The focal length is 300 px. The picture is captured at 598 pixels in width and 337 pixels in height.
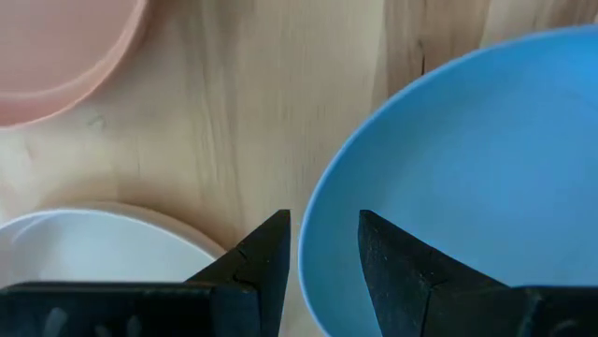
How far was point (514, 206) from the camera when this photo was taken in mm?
154

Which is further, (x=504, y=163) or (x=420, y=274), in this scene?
(x=504, y=163)

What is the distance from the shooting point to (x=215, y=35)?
132mm

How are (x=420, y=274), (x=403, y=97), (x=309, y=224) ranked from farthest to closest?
(x=309, y=224) → (x=403, y=97) → (x=420, y=274)

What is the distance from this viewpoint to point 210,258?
0.16 metres

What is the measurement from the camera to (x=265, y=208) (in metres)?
0.17

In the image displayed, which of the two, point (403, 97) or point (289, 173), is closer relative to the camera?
point (403, 97)

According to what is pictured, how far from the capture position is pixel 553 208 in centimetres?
15.2

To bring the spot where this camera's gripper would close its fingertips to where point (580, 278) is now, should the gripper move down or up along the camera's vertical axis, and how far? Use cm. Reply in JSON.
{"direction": "down", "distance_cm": 4.0}

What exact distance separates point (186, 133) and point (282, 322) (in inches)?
5.61

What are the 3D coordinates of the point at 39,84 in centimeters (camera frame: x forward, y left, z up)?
(14.3, 12.5, 4.1)

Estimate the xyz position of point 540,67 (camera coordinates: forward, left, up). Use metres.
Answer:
(0.122, -0.098, 0.042)

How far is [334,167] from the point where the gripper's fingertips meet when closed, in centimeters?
3.5

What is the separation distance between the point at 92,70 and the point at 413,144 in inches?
6.07

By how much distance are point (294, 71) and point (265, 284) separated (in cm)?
10.2

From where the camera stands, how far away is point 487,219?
0.16 metres

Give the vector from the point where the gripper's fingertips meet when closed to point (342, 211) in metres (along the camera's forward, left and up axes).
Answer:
(0.042, -0.011, -0.001)

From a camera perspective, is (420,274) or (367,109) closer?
(420,274)

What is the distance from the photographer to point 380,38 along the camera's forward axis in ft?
0.43

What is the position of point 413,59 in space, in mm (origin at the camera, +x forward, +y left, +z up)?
(134, -50, 50)

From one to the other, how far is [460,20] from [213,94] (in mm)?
114

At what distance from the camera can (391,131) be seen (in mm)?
135

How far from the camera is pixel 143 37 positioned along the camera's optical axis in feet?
0.44

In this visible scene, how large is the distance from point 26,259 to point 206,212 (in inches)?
4.76

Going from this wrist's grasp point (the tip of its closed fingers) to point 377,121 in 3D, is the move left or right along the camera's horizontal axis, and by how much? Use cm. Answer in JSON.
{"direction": "right", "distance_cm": 2.3}

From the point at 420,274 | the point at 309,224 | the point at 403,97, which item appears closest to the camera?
the point at 420,274

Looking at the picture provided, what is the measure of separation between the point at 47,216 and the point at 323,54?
16.9 cm
